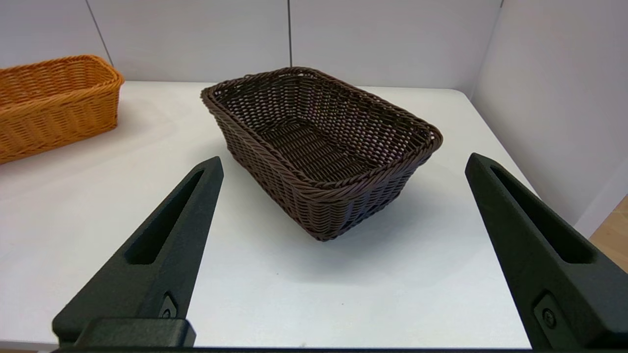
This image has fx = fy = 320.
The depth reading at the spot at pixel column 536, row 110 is 44.9 centimetres.
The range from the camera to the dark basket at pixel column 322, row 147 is 44.8 centimetres.
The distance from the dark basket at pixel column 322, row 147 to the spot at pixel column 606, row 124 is 32.3 centimetres.
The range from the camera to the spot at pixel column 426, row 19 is 56.0 centimetres.
